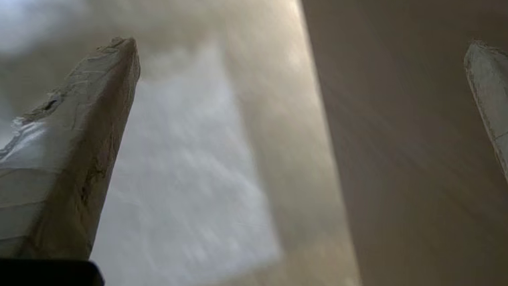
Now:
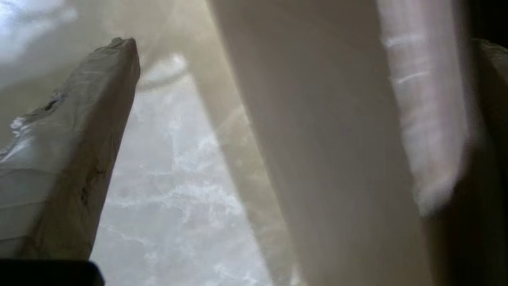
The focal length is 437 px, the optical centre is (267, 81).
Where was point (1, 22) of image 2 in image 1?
out of view
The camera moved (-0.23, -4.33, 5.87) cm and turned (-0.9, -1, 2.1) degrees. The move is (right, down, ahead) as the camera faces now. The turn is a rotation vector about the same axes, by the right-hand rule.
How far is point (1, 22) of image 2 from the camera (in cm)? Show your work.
In image 1: out of view, so can't triangulate
Depth ~ 44.8 cm
